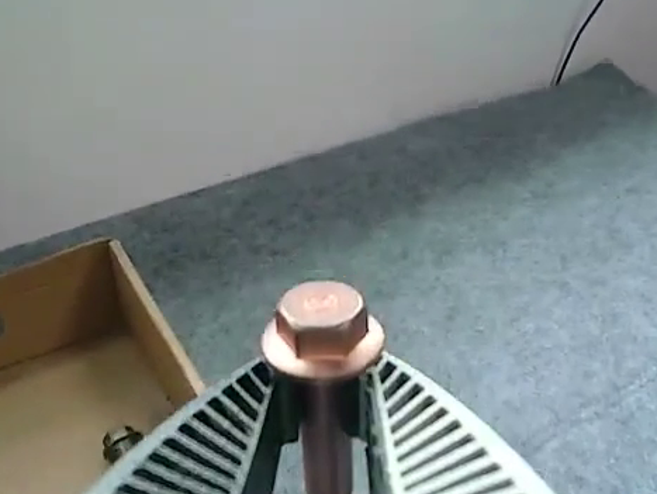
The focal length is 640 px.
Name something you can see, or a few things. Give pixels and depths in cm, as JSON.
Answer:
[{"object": "copper bolt", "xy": [321, 331], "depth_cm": 10.7}]

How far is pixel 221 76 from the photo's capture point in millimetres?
446

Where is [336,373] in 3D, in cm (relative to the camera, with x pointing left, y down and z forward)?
(-0.1, 2.2, 10.8)

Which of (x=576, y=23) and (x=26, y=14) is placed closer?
(x=26, y=14)

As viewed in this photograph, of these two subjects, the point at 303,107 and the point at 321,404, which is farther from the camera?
the point at 303,107

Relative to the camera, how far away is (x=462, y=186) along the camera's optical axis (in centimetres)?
50.1

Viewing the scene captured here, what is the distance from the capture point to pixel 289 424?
115mm

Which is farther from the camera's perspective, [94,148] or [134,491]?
[94,148]

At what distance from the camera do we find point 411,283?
1.362 feet

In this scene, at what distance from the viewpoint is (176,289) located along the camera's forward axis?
0.40 m

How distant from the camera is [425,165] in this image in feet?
1.70

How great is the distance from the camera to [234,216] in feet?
1.49

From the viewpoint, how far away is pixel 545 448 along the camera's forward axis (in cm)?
33.3

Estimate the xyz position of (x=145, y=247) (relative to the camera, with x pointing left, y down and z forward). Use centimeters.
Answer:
(12.1, 0.0, 42.4)

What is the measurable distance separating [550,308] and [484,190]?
0.12 meters

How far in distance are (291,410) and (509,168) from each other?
0.45 m

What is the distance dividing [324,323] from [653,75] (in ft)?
2.39

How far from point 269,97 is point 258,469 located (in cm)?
40.7
